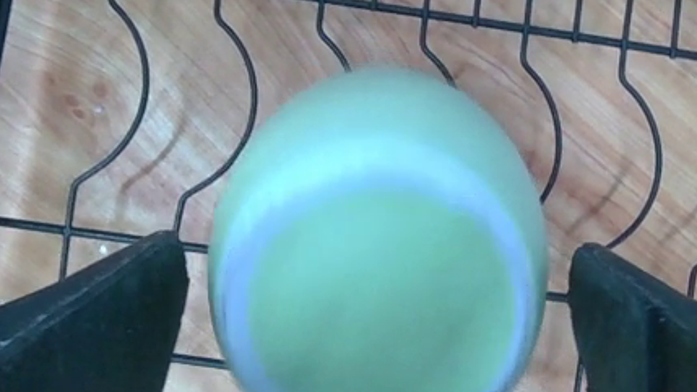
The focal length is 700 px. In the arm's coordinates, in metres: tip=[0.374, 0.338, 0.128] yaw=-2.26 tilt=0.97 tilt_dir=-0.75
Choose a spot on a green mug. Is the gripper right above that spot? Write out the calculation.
Green mug: at (377, 251)
Where the gripper would land: (374, 249)
Gap right in the picture ≈ -0.001 m
Gap up in the picture ≈ 0.002 m
Picture right, in the arm's axes = (cos(yaw), sin(yaw)) = (cos(-2.26), sin(-2.26)) = (-0.636, -0.772)
Picture up, in the arm's axes = (-sin(yaw), cos(yaw)) = (0.772, -0.636)
Move = gap right × picture right + gap up × picture up = -0.001 × (-0.636, -0.772) + 0.002 × (0.772, -0.636) = (0.002, -0.001) m
Target = tip + move = (0.374, 0.338) + (0.002, -0.001) = (0.376, 0.337) m
Length of the move = √(0.002² + (-0.001)²) = 0.002 m
Lined up (within 0.02 m)? 0.002 < 0.02, so yes
